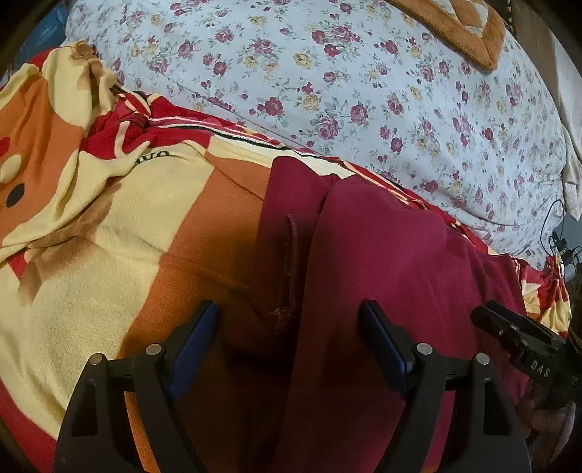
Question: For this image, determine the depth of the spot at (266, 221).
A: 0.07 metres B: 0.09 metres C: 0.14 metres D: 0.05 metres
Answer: C

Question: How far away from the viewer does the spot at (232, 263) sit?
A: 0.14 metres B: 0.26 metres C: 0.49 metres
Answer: A

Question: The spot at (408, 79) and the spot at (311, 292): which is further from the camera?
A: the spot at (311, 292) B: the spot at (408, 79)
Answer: B

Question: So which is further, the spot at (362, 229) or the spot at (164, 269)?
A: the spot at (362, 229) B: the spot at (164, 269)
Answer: A

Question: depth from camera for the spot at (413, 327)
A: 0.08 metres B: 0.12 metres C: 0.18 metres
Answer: B

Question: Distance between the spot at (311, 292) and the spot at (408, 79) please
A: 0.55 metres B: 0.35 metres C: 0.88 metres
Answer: B

